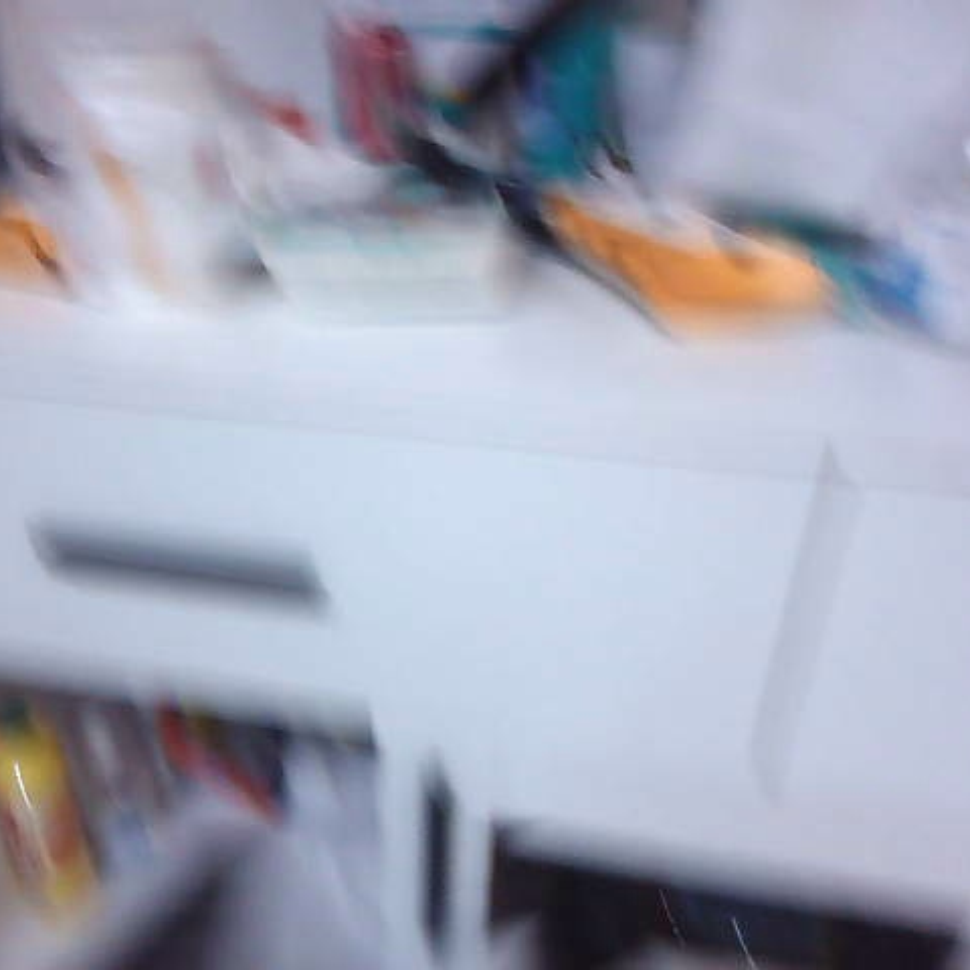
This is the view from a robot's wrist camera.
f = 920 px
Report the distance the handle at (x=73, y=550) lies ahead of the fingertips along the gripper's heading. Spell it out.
Thirty-three centimetres.
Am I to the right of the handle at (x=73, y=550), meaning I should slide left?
Yes.
